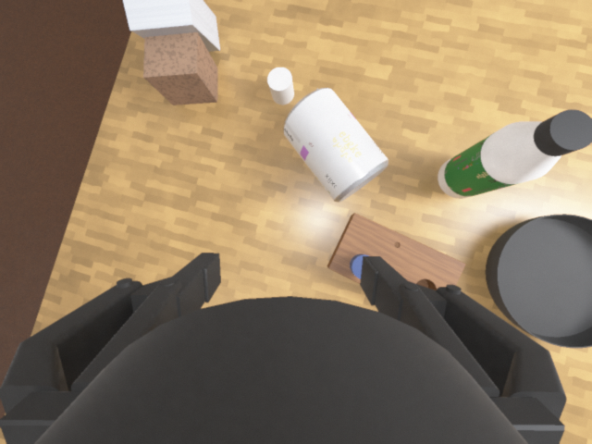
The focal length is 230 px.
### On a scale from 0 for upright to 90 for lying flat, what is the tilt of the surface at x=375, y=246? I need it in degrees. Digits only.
90

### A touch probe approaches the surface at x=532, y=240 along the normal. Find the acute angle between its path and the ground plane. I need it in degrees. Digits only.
90

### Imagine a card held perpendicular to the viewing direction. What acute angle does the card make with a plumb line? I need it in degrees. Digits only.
84

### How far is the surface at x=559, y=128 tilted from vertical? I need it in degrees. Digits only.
90

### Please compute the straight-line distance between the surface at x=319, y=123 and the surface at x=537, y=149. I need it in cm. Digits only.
18.0

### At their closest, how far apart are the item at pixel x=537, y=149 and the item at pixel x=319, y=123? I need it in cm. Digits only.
7.5

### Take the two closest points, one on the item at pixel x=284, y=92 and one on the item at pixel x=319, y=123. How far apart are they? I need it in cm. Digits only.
4.4

